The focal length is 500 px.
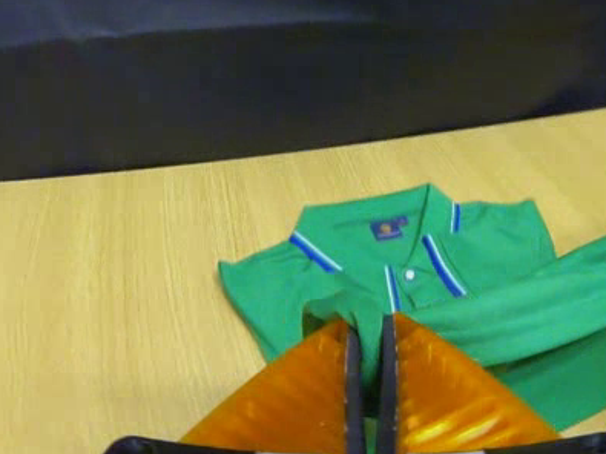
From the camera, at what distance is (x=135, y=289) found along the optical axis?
1.393 feet

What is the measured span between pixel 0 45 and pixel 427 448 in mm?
478

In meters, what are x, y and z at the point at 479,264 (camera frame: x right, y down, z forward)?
(0.157, 0.044, 0.427)

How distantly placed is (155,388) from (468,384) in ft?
1.00

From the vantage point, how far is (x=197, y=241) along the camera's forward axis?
1.528 feet

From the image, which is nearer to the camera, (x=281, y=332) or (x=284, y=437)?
(x=284, y=437)

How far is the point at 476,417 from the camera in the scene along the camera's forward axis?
0.09m

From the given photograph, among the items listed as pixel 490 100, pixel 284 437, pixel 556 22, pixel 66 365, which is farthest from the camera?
pixel 490 100

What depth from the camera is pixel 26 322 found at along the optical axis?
0.39 meters

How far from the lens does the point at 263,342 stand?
387 mm

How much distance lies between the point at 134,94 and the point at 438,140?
0.36m

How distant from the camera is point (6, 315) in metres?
0.39

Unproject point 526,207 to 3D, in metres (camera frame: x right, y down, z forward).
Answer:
(0.233, -0.016, 0.479)

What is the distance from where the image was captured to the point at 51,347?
1.221 feet

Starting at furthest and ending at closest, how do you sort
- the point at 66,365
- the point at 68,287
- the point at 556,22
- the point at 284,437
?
the point at 556,22 > the point at 68,287 > the point at 66,365 > the point at 284,437

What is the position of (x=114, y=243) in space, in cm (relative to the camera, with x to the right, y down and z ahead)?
(-18.4, 2.5, 45.9)

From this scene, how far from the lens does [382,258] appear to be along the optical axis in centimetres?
44.9

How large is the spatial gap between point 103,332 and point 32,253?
0.13 meters

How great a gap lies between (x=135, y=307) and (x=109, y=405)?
10.9 cm

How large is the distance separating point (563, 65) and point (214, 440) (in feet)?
2.18

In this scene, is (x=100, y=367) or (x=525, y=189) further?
(x=525, y=189)

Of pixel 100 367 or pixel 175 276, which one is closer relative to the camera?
pixel 100 367

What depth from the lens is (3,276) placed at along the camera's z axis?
1.358 ft
